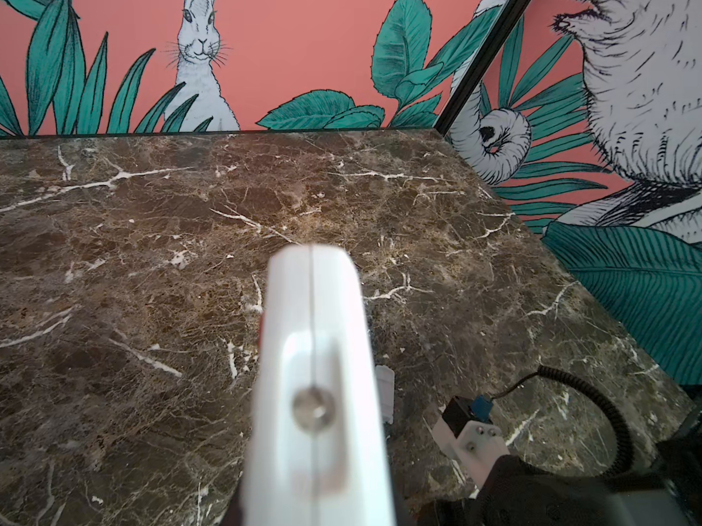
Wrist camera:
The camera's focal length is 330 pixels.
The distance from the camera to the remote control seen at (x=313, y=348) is 73 mm.
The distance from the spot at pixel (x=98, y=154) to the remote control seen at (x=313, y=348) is 547 mm.
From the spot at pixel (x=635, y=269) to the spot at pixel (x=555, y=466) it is 449 mm.
